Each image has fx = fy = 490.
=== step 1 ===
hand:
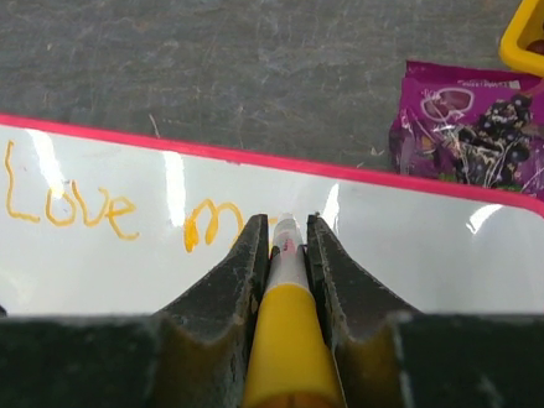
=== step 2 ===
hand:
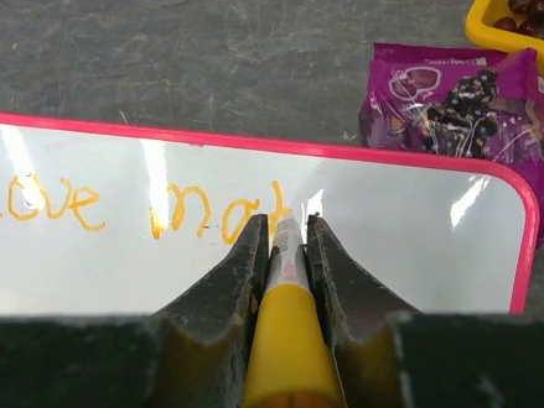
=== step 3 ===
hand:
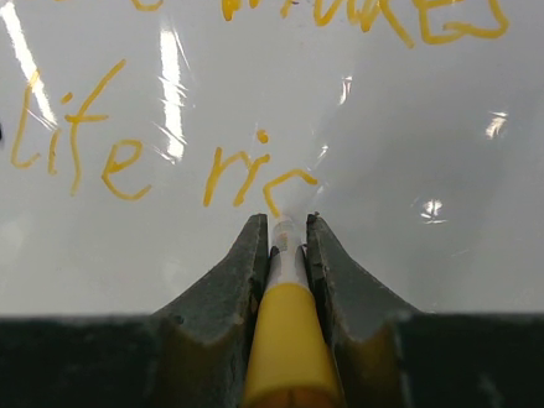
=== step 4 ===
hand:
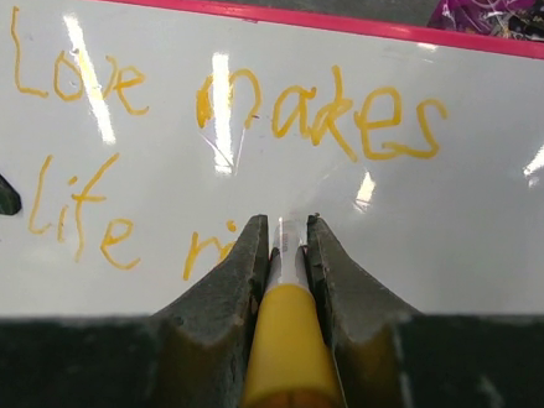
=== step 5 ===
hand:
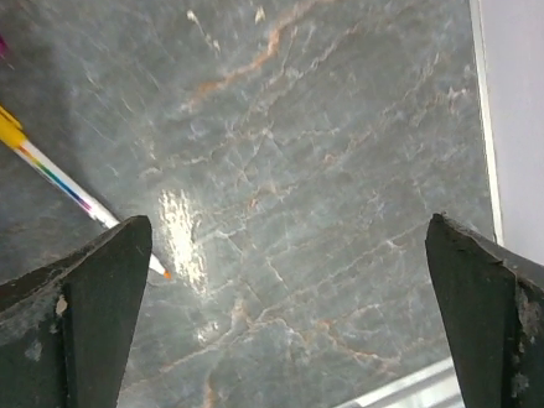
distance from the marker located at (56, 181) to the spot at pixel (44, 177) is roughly 0.3 in
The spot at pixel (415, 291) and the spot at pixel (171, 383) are 8.4 in apart.
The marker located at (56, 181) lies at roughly 12.4 in from the camera.
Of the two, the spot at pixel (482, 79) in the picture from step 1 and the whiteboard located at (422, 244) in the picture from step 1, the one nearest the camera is the whiteboard located at (422, 244) in the picture from step 1.
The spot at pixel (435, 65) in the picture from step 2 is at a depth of 13.8 in.
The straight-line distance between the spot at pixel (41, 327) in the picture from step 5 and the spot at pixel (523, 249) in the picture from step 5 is 18.0 in.
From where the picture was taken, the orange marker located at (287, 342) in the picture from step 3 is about 3.0 in away.
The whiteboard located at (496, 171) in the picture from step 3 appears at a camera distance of 7.4 in.
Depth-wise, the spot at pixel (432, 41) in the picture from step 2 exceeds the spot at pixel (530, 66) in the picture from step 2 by 4.3 in.
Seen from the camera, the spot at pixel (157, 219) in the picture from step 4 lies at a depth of 10.2 in.
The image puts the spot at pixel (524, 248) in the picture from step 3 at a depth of 7.8 in.
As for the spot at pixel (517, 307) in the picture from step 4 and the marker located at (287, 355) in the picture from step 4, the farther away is the spot at pixel (517, 307) in the picture from step 4.
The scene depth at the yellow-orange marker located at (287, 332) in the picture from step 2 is 3.2 in.
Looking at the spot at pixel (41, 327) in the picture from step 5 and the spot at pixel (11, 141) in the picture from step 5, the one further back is the spot at pixel (11, 141) in the picture from step 5.
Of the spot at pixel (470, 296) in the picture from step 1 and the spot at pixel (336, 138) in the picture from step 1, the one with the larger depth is the spot at pixel (336, 138) in the picture from step 1.
